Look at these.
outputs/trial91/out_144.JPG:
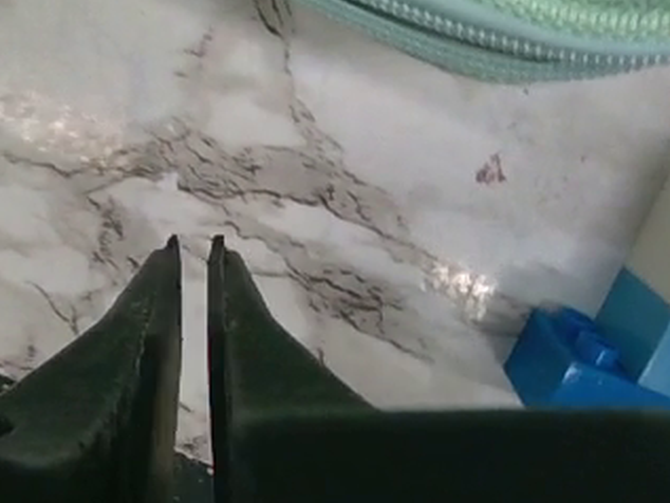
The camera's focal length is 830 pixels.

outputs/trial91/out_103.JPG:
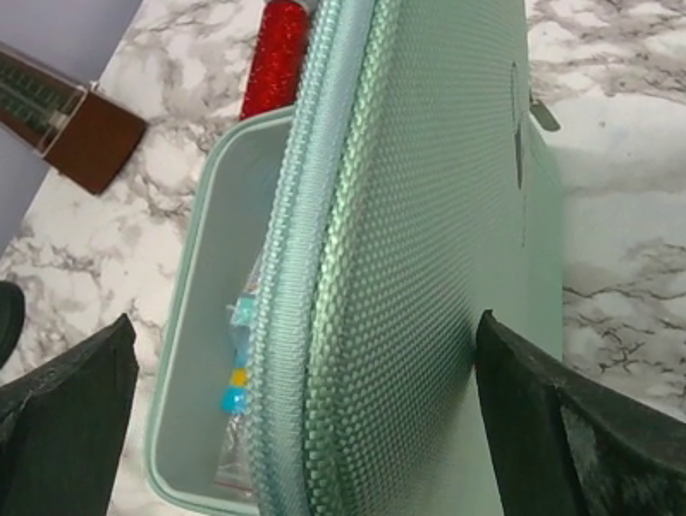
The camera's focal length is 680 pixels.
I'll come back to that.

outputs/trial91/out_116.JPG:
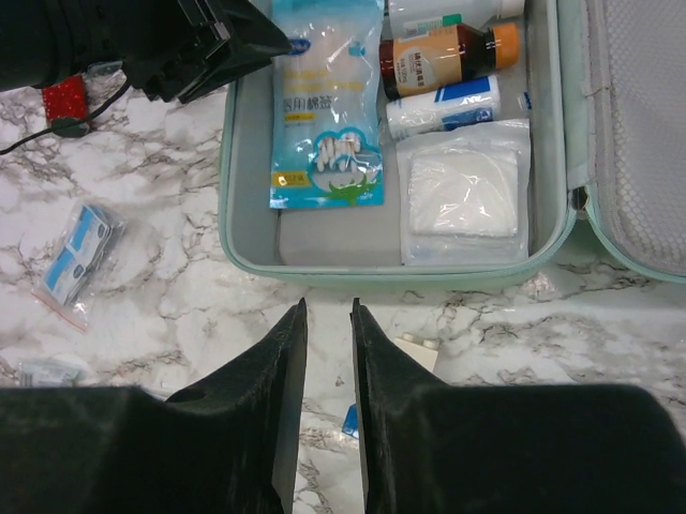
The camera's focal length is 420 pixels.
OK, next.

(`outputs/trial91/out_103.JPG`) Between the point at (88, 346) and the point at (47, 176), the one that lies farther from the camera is the point at (47, 176).
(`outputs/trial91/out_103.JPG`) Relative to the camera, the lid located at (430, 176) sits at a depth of 14cm.
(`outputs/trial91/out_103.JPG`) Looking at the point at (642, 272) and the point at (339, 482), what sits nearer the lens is the point at (339, 482).
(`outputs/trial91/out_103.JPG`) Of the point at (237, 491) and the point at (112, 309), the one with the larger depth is the point at (112, 309).
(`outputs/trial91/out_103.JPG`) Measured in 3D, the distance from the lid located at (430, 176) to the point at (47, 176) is 72cm.
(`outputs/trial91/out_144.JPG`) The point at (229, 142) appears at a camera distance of 21cm.
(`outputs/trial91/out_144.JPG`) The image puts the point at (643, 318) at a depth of 21cm.
